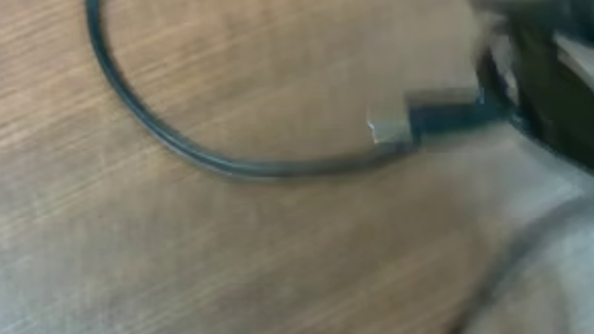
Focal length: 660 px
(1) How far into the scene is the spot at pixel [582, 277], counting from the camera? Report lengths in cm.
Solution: 18.1 cm
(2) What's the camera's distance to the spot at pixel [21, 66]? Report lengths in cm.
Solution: 20.2 cm
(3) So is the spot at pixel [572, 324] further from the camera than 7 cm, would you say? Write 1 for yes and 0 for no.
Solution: 1
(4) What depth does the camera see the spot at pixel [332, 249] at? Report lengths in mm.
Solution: 184 mm
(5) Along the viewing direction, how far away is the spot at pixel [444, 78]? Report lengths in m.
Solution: 0.202 m
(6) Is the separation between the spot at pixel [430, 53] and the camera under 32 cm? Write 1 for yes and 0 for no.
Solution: 1
